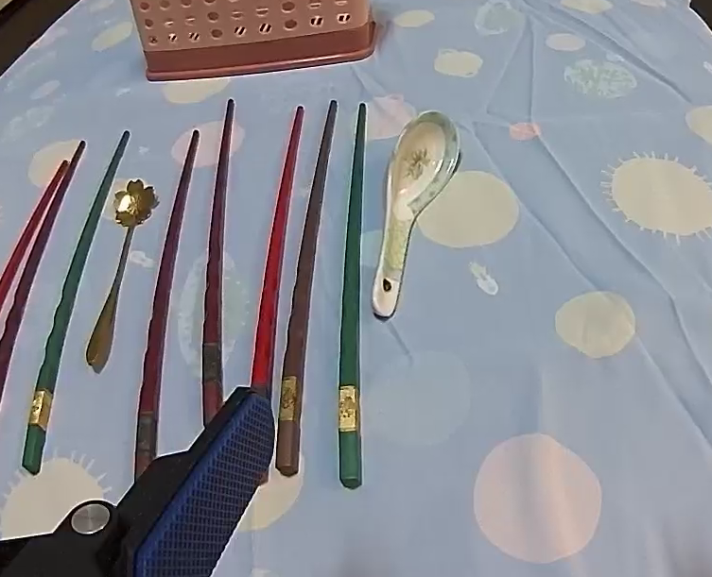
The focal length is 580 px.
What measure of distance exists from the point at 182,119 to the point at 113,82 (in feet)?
0.37

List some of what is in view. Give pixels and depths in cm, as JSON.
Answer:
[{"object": "tabletop", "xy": [700, 256], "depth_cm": 24.6}]

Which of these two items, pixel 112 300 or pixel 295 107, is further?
pixel 295 107

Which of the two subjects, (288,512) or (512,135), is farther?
(512,135)

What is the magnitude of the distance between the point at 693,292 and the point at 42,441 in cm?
30.4

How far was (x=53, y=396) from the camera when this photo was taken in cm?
24.9

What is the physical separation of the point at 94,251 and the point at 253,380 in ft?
0.45

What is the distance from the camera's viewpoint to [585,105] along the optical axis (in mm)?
333

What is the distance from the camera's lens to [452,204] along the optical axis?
0.957 ft

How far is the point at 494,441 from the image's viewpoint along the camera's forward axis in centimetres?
20.7

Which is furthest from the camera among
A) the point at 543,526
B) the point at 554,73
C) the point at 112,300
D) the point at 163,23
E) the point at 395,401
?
the point at 163,23

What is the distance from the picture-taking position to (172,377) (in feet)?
0.81

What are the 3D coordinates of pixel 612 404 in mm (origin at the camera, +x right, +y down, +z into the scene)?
(96, 47, 207)

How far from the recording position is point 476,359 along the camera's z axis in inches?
9.13

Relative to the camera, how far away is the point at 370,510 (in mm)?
198

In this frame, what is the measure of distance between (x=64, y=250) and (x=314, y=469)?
0.20 metres

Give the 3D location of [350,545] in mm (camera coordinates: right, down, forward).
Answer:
(-6, 89, 191)

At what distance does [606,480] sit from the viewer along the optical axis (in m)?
0.19
